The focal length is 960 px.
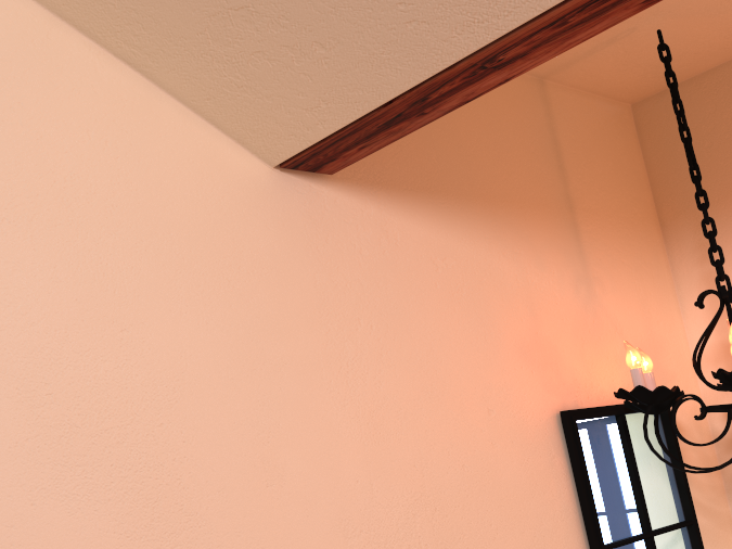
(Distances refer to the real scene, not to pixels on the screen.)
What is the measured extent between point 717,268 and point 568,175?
20.0 inches

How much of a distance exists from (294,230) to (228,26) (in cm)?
40

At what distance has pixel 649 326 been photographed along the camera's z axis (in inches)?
98.8

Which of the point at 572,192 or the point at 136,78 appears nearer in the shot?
the point at 136,78

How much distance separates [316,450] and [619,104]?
5.21ft

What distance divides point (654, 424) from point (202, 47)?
133cm

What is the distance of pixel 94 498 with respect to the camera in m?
1.39

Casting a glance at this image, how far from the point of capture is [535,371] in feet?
7.00

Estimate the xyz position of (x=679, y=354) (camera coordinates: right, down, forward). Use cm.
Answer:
(86, 22, 257)

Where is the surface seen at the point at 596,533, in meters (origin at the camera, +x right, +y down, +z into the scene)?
(0.51, 0.57, 2.07)

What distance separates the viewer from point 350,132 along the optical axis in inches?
66.6

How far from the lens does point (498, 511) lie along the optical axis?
192 centimetres

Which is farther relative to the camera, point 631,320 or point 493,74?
point 631,320

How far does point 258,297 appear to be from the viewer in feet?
5.55

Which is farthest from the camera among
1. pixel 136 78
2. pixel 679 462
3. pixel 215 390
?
pixel 679 462

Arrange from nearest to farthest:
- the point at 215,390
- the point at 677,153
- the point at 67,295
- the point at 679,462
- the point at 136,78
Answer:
the point at 67,295 → the point at 215,390 → the point at 136,78 → the point at 679,462 → the point at 677,153

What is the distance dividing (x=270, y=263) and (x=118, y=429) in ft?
1.42

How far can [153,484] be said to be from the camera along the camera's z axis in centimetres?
145

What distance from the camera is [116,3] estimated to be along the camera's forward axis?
1568 millimetres

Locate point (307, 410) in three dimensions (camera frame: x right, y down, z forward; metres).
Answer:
(-0.10, 0.24, 1.68)

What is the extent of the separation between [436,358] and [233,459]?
0.54m

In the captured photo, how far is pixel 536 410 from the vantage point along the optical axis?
2.10 metres
